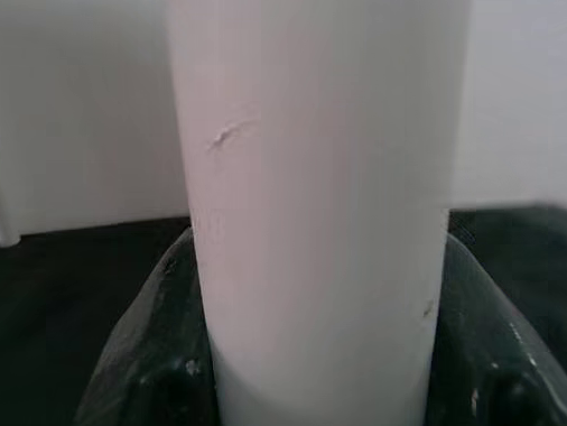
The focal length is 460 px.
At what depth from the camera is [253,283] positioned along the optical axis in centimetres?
5.7

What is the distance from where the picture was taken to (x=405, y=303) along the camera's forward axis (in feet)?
0.193

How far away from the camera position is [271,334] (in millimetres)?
58

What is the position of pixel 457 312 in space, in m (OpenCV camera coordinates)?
(0.024, 0.013, 0.064)

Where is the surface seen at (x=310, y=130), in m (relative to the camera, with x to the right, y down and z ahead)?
(0.003, -0.010, 0.053)

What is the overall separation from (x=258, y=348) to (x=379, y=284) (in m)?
0.017

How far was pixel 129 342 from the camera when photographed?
0.060m

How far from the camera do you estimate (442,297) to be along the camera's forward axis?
2.61 inches

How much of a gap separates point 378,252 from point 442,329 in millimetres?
17

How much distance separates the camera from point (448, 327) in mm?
63

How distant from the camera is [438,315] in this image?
6.5cm

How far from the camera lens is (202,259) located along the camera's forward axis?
6.3 cm

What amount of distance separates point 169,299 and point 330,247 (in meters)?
0.026

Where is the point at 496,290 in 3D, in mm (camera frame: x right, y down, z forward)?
(31, 11, 68)

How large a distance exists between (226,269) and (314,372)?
17mm

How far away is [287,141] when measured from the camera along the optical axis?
53mm
